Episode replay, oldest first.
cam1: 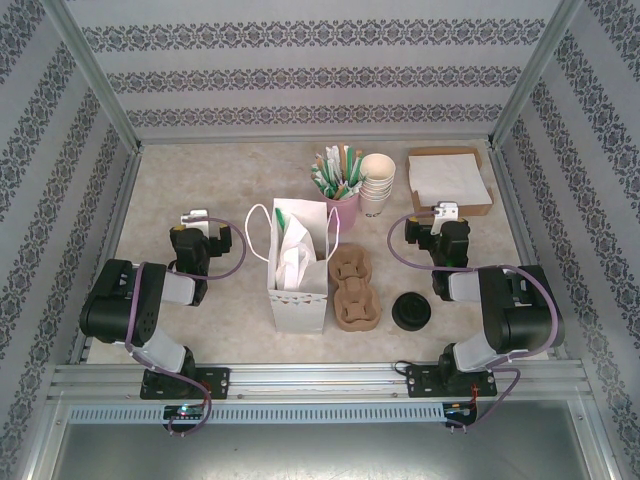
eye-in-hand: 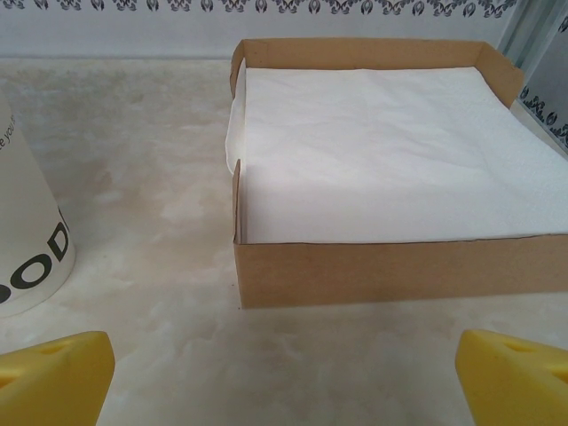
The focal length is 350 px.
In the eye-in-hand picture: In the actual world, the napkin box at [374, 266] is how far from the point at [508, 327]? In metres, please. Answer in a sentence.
The distance is about 0.085 metres.
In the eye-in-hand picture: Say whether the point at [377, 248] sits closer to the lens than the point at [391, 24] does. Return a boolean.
True
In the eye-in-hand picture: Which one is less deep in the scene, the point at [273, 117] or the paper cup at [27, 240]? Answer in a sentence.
Pretty sure it's the paper cup at [27, 240].
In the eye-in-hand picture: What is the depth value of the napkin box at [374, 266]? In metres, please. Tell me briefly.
0.164 metres.
